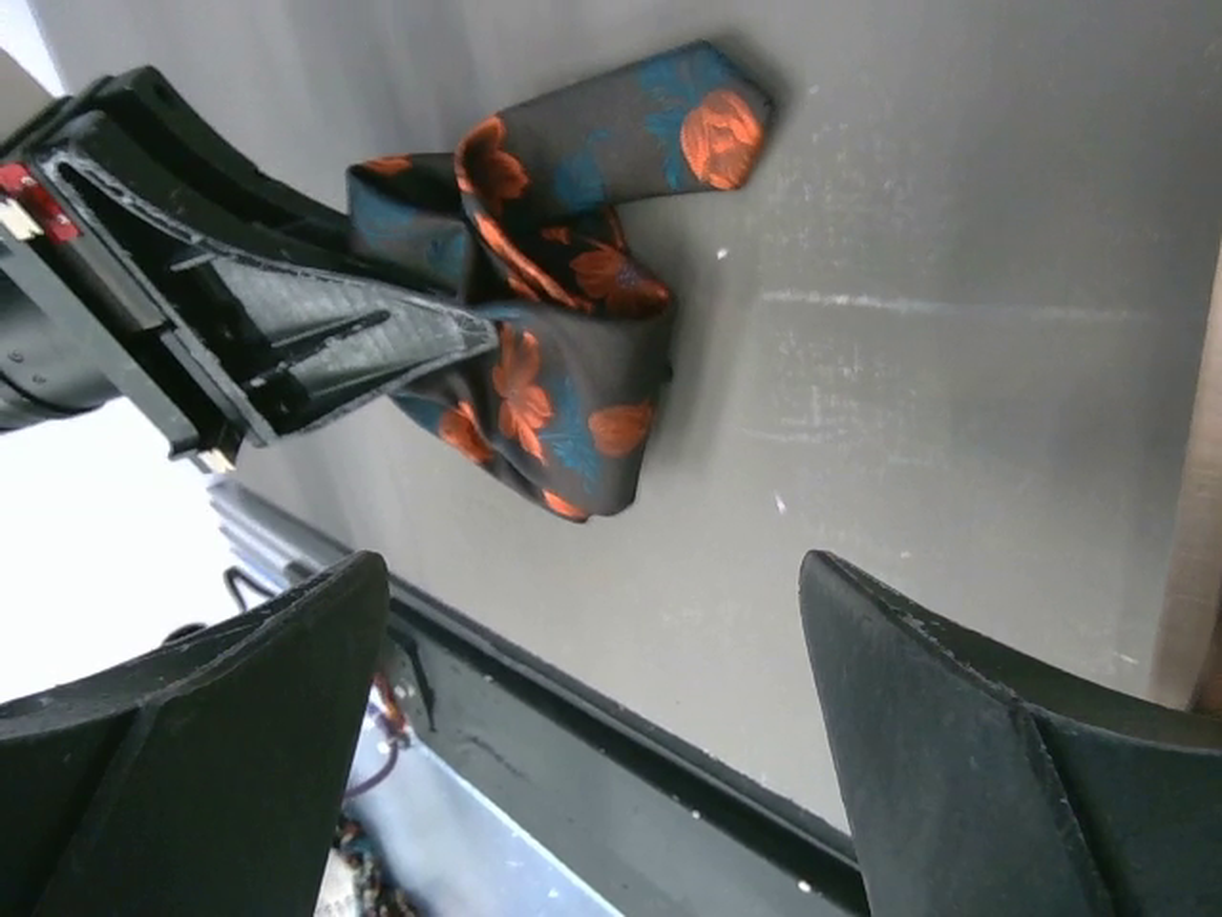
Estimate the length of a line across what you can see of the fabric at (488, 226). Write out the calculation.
Actual span ~ 9.8 cm
Edges: (350, 176), (671, 293)
Span in the image = sqrt((671 - 350)**2 + (293 - 176)**2) = 342 px
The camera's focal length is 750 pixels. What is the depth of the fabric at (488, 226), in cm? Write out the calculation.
Depth = focal length * actual span / span in the image = 750 * 9.8 / 342 = 21.5 cm
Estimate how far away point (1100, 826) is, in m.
0.060
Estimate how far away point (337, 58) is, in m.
0.285
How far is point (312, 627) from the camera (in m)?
0.110
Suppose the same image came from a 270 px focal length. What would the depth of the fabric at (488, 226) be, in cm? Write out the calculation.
Depth = focal length * actual span / span in the image = 270 * 9.8 / 342 = 7.7 cm
